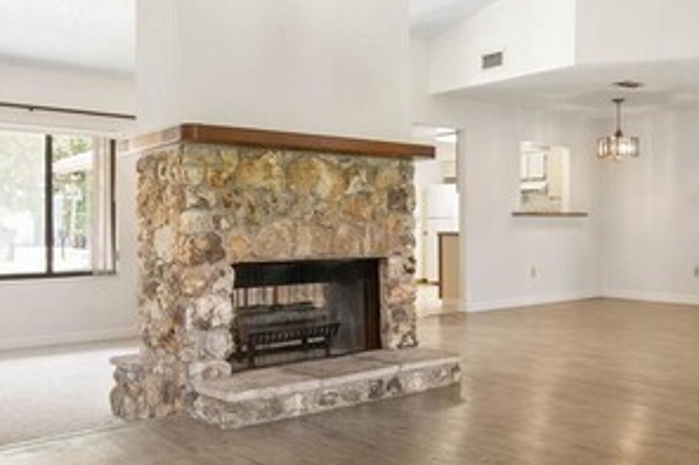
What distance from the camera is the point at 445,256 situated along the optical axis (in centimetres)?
973

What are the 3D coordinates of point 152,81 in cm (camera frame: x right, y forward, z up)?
(-101, 421, 80)

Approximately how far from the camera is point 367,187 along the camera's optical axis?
4.55 meters

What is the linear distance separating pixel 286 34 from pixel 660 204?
6.49 m

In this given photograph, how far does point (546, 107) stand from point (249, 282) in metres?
5.81

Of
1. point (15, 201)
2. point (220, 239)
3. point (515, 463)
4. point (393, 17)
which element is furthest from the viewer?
point (15, 201)

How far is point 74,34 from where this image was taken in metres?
6.76

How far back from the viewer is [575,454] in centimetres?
298

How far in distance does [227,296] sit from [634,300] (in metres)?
6.70

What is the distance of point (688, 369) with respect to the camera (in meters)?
4.65

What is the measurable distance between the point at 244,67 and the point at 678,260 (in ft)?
22.2

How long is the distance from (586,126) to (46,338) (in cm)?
680

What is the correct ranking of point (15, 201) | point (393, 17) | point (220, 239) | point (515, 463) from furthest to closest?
point (15, 201)
point (393, 17)
point (220, 239)
point (515, 463)

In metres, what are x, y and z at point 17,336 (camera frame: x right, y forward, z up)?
(-2.99, 7.52, -0.98)

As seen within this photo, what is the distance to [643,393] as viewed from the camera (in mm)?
4024

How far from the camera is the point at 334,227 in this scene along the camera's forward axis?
4.41 metres

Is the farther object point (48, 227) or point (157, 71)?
point (48, 227)

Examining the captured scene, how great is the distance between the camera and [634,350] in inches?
215

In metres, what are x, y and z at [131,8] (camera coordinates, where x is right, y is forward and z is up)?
(-1.65, 6.24, 1.75)

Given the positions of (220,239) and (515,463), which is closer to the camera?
(515,463)

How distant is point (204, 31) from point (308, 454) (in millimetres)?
2212

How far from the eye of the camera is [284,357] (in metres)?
4.61

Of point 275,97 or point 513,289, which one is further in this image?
point 513,289
